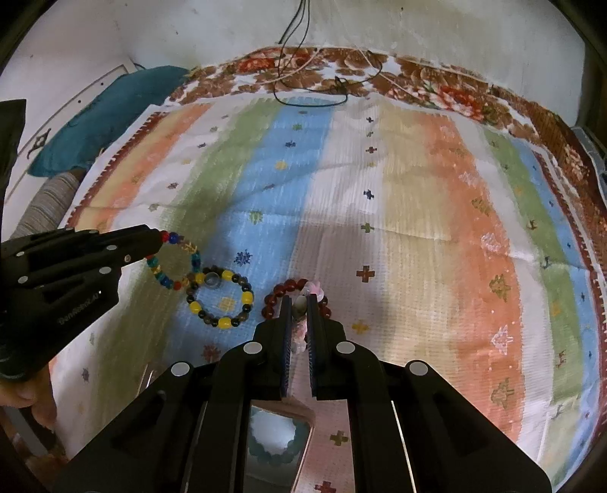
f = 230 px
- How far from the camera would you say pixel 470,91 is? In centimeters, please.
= 45.8
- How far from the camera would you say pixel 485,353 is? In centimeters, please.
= 17.7
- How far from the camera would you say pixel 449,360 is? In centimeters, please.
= 18.2
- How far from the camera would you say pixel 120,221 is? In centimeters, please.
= 31.5
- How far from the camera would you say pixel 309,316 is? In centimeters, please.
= 9.9
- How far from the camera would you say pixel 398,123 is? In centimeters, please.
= 40.3
